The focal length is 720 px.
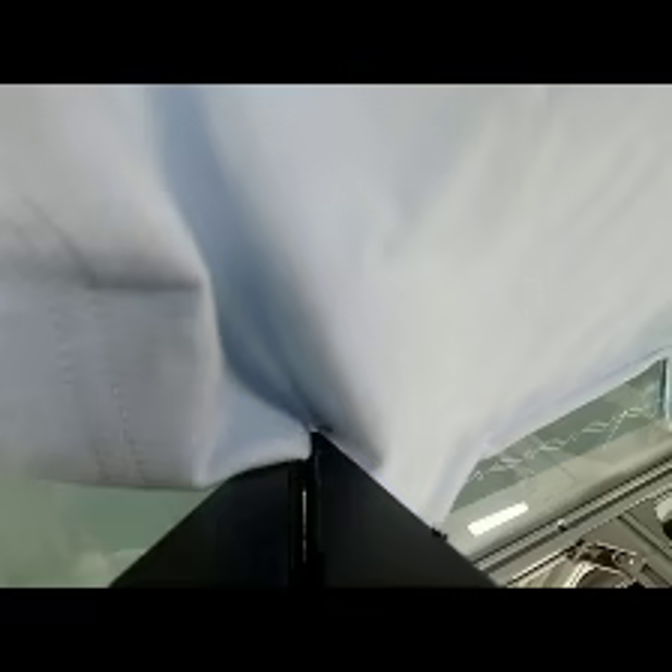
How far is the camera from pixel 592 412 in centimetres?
33.9

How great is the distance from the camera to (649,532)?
42.5cm

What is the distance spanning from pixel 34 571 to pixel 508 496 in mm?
231

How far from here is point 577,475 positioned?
1.259 ft

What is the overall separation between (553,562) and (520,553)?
1.17 inches

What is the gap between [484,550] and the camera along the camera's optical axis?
1.198 feet

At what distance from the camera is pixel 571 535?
403 millimetres

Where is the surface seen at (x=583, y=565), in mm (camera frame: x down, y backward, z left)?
(124, -411, -154)

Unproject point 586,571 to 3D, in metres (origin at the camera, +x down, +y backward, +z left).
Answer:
(0.129, -0.414, -0.157)

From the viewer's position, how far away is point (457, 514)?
31.5 centimetres

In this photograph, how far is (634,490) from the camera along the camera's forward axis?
17.68 inches

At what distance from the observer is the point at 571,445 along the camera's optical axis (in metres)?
0.350

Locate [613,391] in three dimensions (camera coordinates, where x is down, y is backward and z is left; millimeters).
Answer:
(21, -340, -142)

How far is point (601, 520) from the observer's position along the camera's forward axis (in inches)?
16.47
